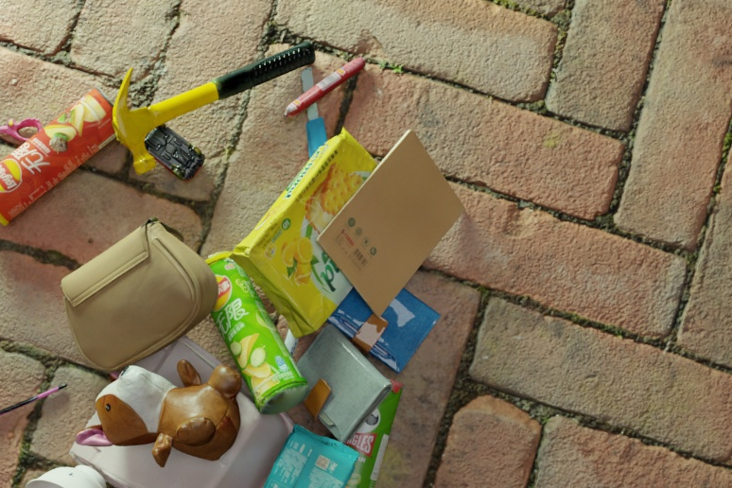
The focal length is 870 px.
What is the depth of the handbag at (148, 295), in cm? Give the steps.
Endpoints: (77, 345), (205, 260)
Real size ≈ 19.8 cm
Size in pixels = √((205 − 77)² + (345 − 260)²) = 154 px
Distance = focal length × real size ÷ size in pixels = 870 × 19.8 ÷ 154 = 111.9 cm
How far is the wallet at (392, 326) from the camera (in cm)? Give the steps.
Endpoints: (349, 291), (421, 343)
Real size ≈ 12.2 cm
Size in pixels = √((421 − 349)² + (343 − 291)²) = 89 px
Distance = focal length × real size ÷ size in pixels = 870 × 12.2 ÷ 89 = 119.3 cm
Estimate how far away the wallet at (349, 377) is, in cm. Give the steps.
Endpoints: (304, 352), (368, 416)
Real size ≈ 11.8 cm
Size in pixels = √((368 − 304)² + (416 − 352)²) = 91 px
Distance = focal length × real size ÷ size in pixels = 870 × 11.8 ÷ 91 = 112.8 cm
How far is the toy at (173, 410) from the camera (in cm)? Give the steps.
Endpoints: (76, 436), (235, 440)
Real size ≈ 19.5 cm
Size in pixels = √((235 − 76)² + (440 − 436)²) = 159 px
Distance = focal length × real size ÷ size in pixels = 870 × 19.5 ÷ 159 = 106.7 cm
